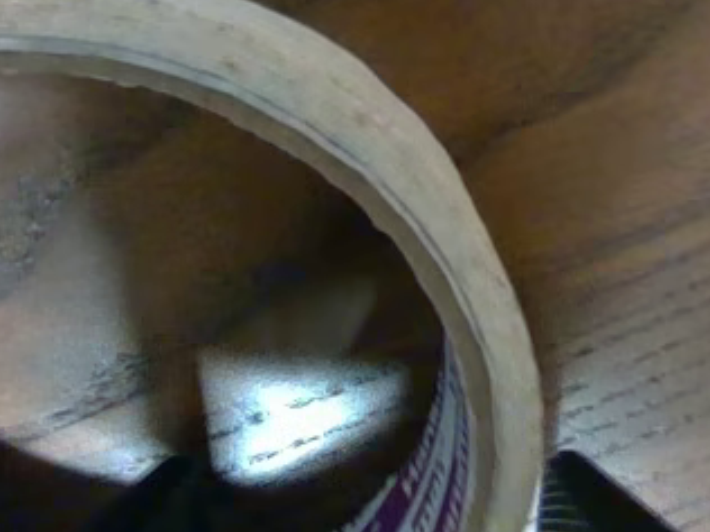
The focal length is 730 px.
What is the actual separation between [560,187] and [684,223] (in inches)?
0.64

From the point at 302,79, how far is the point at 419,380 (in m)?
0.05

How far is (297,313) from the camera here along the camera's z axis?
9.1 cm

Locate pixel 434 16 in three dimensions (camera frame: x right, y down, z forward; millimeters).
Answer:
(9, -27, 78)

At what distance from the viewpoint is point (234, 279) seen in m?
0.09

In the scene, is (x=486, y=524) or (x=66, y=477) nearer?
(x=486, y=524)

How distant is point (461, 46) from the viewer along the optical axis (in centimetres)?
7.9

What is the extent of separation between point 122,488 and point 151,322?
0.03 meters

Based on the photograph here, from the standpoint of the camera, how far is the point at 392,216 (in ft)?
0.21

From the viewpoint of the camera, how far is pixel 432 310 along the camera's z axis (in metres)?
0.09

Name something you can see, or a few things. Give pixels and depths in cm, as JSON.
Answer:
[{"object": "white tape roll", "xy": [401, 178], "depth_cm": 6.5}]

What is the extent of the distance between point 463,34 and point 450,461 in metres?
0.05

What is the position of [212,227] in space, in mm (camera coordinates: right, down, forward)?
(-17, -5, 87)

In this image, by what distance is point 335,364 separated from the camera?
3.71 inches

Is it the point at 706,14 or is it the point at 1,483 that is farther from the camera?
the point at 1,483

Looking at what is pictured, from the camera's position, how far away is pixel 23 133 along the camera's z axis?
3.26 inches

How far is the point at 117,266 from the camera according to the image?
0.09m
